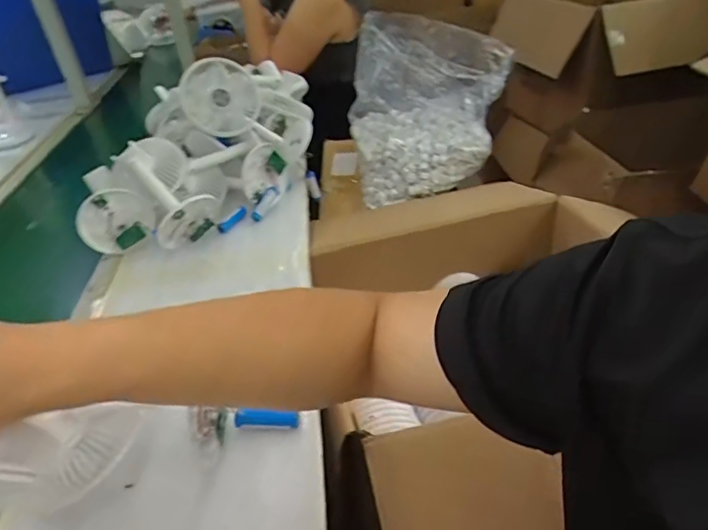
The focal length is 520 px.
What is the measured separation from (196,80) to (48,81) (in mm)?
1032

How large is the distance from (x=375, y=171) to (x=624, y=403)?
875 millimetres

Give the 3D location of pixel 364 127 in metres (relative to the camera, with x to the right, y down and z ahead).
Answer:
(0.023, -0.305, 1.143)

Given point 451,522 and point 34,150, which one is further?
point 34,150

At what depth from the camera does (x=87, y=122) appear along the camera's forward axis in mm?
1631

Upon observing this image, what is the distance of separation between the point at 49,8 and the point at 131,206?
1.047 metres

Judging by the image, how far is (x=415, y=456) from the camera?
55.0cm

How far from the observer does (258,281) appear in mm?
747

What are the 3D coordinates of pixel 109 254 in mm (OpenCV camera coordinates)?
(-397, -18, 843)

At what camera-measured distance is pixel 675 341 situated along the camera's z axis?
0.219 metres

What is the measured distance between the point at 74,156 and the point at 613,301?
65.64 inches

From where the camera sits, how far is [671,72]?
1402mm

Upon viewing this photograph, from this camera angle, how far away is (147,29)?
7.859ft

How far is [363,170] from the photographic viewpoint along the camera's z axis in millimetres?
1081

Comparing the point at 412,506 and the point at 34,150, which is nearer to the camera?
the point at 412,506

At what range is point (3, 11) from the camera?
146.1 cm

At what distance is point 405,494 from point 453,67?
0.852 metres

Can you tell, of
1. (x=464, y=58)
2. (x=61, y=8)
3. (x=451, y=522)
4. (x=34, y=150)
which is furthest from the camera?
(x=61, y=8)

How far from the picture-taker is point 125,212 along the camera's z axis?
32.48 inches

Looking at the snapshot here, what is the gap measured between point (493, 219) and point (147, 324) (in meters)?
0.701

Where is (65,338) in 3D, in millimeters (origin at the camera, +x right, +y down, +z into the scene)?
(-143, 36, 258)

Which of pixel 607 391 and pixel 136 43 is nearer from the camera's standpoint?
pixel 607 391

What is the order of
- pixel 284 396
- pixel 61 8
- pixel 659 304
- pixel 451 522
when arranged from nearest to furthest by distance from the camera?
pixel 659 304
pixel 284 396
pixel 451 522
pixel 61 8
